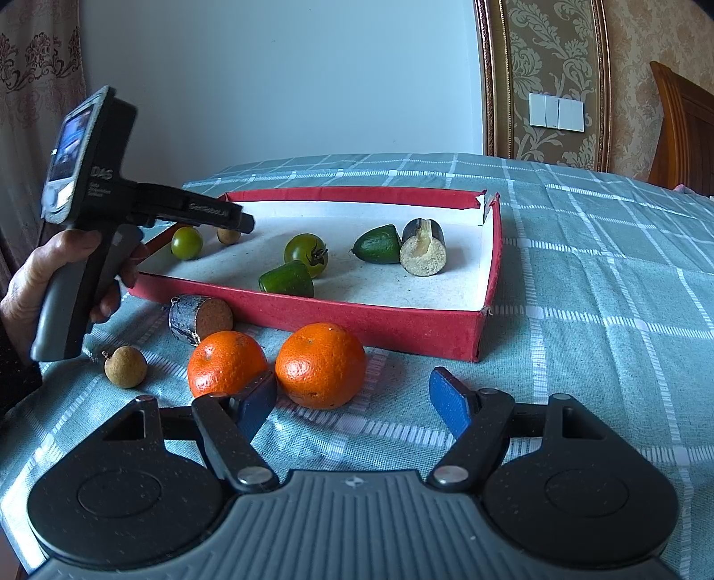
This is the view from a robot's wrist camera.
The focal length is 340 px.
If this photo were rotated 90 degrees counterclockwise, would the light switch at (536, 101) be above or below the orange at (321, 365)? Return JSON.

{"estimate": "above"}

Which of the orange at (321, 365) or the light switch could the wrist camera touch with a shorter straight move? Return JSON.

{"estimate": "the orange"}

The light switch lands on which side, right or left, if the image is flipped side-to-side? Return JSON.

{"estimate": "left"}

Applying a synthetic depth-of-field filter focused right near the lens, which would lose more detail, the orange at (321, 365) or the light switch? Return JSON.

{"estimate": "the light switch"}

